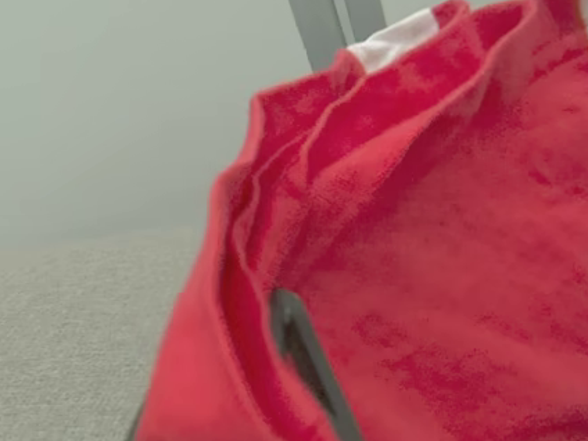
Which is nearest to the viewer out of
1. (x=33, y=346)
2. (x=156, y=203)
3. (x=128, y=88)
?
(x=33, y=346)

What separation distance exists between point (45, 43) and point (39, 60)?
0.076ft

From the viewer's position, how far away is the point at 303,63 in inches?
26.38

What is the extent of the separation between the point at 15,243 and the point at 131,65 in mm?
345

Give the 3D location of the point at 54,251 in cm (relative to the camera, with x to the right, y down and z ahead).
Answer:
(-17.3, 2.2, 47.6)

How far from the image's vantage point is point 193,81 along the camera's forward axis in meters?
0.706

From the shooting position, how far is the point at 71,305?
1.309 feet

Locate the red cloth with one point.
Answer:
(440, 315)

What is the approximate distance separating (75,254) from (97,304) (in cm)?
8.2

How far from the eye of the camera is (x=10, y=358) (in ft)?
1.219

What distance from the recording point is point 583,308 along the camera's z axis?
5.44 inches

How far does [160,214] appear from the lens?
2.691 feet

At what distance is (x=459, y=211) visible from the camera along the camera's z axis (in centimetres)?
13.5

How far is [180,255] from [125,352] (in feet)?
0.281

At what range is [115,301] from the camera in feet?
1.274

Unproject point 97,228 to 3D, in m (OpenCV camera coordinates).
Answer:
(-0.253, 0.010, 0.856)

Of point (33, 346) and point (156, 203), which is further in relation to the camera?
point (156, 203)
